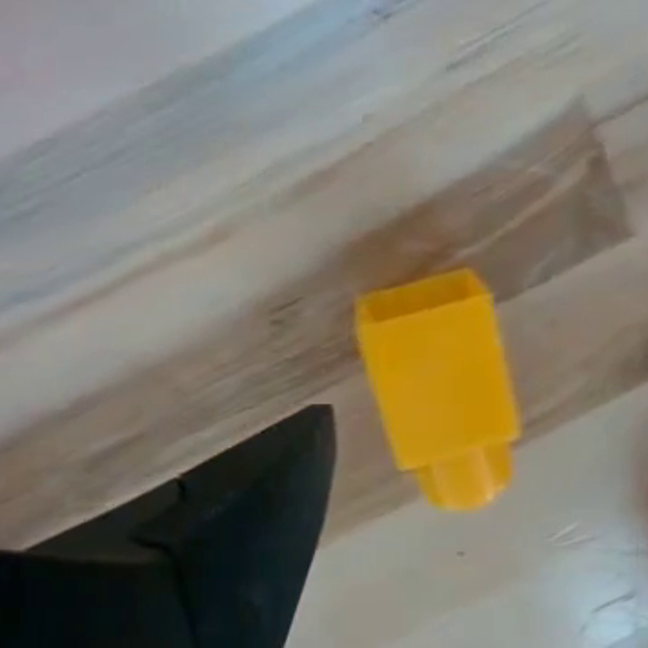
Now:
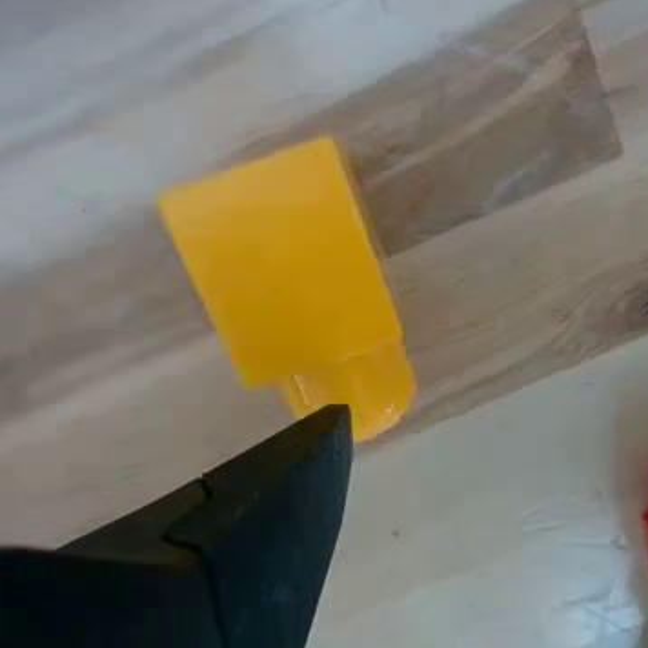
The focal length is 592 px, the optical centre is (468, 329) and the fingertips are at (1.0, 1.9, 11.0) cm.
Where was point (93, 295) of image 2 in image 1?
[208, 378]
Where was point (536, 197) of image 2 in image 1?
[566, 273]
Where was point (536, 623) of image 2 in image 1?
[579, 621]
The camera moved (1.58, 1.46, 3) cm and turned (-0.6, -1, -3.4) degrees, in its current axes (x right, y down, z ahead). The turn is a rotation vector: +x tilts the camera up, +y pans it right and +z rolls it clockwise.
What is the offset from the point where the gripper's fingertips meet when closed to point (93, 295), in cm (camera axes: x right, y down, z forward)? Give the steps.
Same point in image 1: (208, 378)
Lens distortion: small
Without the rotation = (208, 378) rotated by (0.6, 1, 3.4) degrees = (218, 356)
Parallax in x = 218 − 93 = 125 px
Pixels from centre = 218 − 468 = -250 px
Depth = (focal length × move right − pixels from centre × move ahead) ÷ parallax = (592 × 1.58 − (-250) × 3) ÷ 125 = (935.36 − (-750)) ÷ 125 = 1685.36 ÷ 125 = 13.5 cm
Right of the camera = (x − centre x) × depth ÷ focal length = (93 − 468) × 13.5 ÷ 592 = -8.6 cm
Down from the camera = (y − centre y) × depth ÷ focal length = (295 − 329) × 13.5 ÷ 592 = -0.8 cm
From the fingertips = (right, down, depth) − fingertips = (-8.6, -0.8, 13.5) − (1.0, 1.9, 11.0) = (-9.6, -2.7, 2.5) cm
Between the fingers? no
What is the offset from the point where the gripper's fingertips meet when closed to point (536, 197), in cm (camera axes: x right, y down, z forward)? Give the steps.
Same point in image 1: (566, 273)
Lens distortion: small
Without the rotation = (566, 273) rotated by (0.6, 1, 3.4) degrees = (580, 273)
Parallax in y = 273 − 197 = 76 px
Pixels from centre = 273 − 329 = -56 px
Depth = (focal length × move down − pixels from centre × move ahead) ÷ parallax = (592 × 1.46 − (-56) × 3) ÷ 76 = (864.32 − (-168)) ÷ 76 = 1032.32 ÷ 76 = 13.6 cm
Right of the camera = (x − centre x) × depth ÷ focal length = (536 − 468) × 13.6 ÷ 592 = 1.6 cm
Down from the camera = (y − centre y) × depth ÷ focal length = (197 − 329) × 13.6 ÷ 592 = -3.0 cm
From the fingertips = (right, down, depth) − fingertips = (1.6, -3.0, 13.6) − (1.0, 1.9, 11.0) = (0.6, -4.9, 2.6) cm
Between the fingers? no
